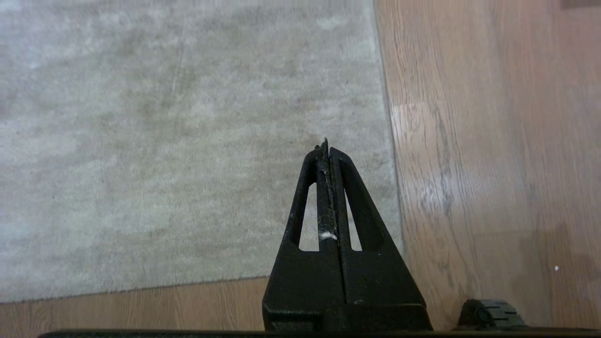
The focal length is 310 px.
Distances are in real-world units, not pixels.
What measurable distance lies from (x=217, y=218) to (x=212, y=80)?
1.000 ft

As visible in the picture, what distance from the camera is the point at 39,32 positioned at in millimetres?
701

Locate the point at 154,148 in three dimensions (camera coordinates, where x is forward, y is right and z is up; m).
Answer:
(0.666, -0.322, 0.060)

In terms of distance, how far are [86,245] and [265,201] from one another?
0.398 metres

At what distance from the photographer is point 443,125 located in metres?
0.668

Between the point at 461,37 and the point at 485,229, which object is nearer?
the point at 485,229

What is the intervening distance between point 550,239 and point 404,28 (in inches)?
21.87

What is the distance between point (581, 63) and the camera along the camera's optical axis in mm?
681

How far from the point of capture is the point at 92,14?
2.313ft

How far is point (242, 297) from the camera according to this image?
62.9 centimetres

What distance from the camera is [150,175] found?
2.165 ft

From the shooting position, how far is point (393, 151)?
0.653 meters

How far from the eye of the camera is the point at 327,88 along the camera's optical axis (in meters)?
0.675

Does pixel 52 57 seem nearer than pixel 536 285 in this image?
No

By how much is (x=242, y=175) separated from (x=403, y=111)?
0.379 m

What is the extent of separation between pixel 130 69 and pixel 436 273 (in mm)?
806

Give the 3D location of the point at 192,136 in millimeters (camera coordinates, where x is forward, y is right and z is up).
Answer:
(667, -237, 86)

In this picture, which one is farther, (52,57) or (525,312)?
(52,57)

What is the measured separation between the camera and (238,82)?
26.76 inches

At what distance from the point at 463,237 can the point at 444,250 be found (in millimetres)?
49

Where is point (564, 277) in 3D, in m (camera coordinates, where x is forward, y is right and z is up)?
(0.624, 0.542, -0.209)
